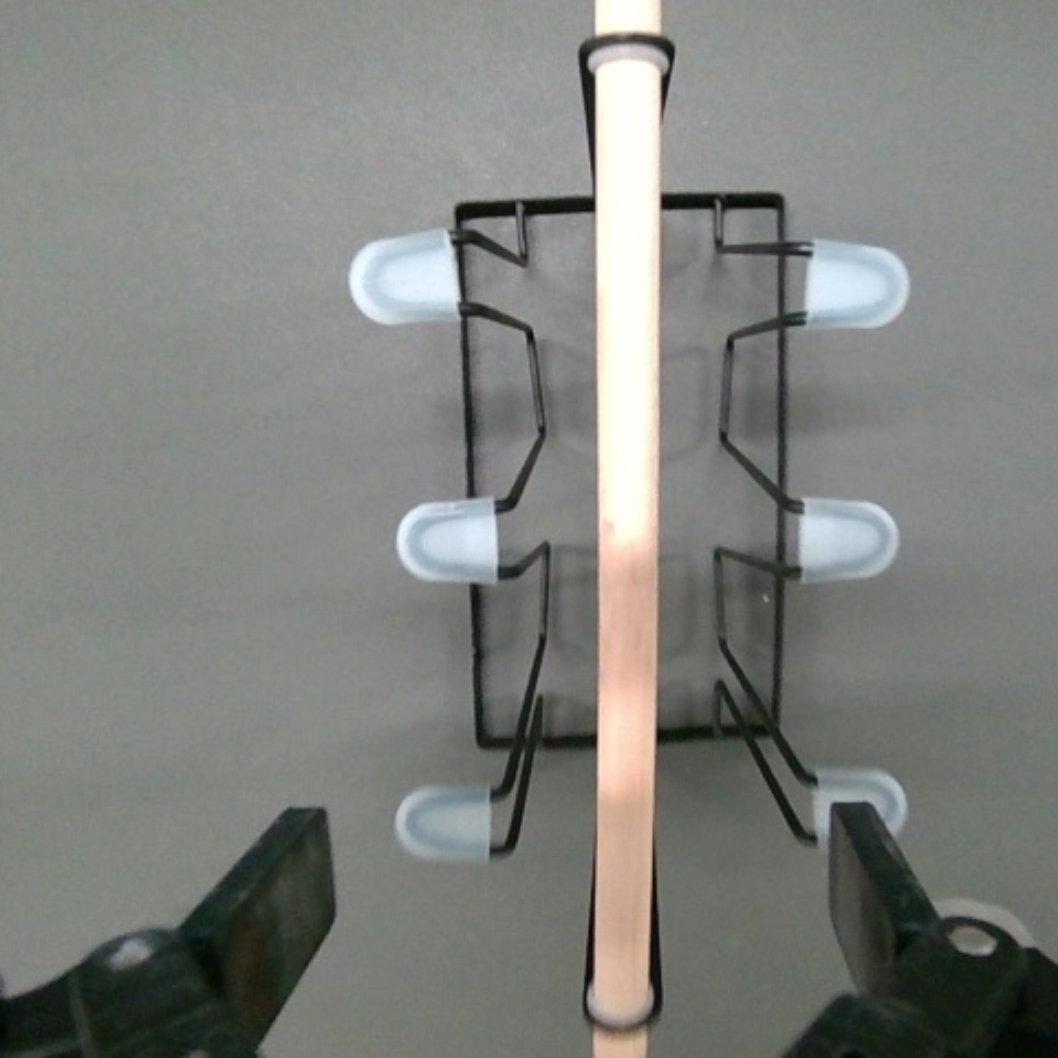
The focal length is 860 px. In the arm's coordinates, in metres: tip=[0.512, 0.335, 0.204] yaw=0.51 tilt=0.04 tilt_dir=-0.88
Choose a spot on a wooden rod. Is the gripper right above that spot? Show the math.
Wooden rod: pixel (627, 82)
Spot straight below the gripper: (590, 800)
Error right in the picture ≈ 0.011 m
Error up in the picture ≈ 0.149 m
Picture right, in the arm's axes = (cos(yaw), sin(yaw)) = (cos(0.51), sin(0.51)) = (0.873, 0.488)
Picture up, in the arm's axes = (-sin(yaw), cos(yaw)) = (-0.488, 0.873)
Move = error right * picture right + error up * picture up = 0.011 * (0.873, 0.488) + 0.149 * (-0.488, 0.873) = (-0.063, 0.135) m
Target = tip + move = (0.512, 0.335) + (-0.063, 0.135) = (0.449, 0.470) m
Distance to move = sqrt((-0.063)^2 + 0.135^2) = 0.149 m
Lined up (within 0.02 m)? 0.149 >= 0.02, so no
